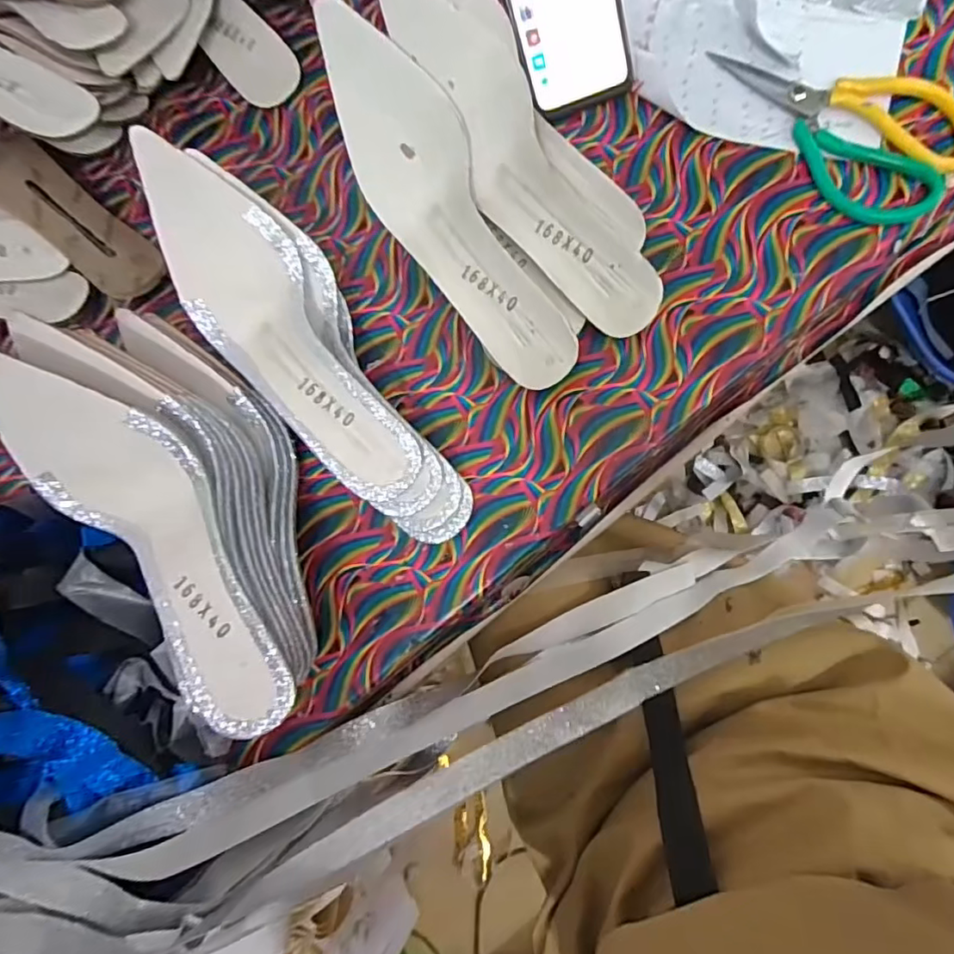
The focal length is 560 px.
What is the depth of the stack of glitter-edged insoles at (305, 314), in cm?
37.1
